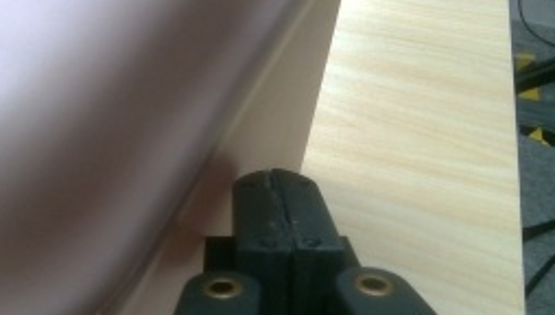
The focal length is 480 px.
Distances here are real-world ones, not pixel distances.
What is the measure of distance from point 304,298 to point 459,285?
140 mm

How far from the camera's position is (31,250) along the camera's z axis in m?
0.066

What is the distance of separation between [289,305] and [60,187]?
0.135ft

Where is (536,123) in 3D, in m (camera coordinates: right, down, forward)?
(0.578, -0.075, 1.134)

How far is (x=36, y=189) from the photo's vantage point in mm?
66

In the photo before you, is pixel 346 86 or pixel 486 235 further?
pixel 346 86

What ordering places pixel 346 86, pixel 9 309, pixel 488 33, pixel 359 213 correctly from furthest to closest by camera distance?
pixel 488 33 > pixel 346 86 > pixel 359 213 > pixel 9 309

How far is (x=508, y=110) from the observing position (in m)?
0.265

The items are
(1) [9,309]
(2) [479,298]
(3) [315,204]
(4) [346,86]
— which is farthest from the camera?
(4) [346,86]

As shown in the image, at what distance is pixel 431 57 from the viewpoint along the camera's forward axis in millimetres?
289

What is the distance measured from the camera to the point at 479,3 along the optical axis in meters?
0.330

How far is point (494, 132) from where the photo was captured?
0.832 ft

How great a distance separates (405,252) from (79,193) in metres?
0.162

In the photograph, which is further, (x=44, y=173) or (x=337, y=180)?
(x=337, y=180)

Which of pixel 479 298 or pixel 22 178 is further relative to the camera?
pixel 479 298

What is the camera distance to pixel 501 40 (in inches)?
11.97

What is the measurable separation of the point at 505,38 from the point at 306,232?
0.273 meters

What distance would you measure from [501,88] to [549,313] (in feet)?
2.411

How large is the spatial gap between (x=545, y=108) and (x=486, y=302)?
1.121 m

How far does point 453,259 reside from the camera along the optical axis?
20.4 cm

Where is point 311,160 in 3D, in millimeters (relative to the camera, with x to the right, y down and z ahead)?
(16, 2, 232)

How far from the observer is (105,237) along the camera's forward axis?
0.071 m

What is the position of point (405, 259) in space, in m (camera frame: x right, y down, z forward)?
(0.052, 0.042, 0.202)
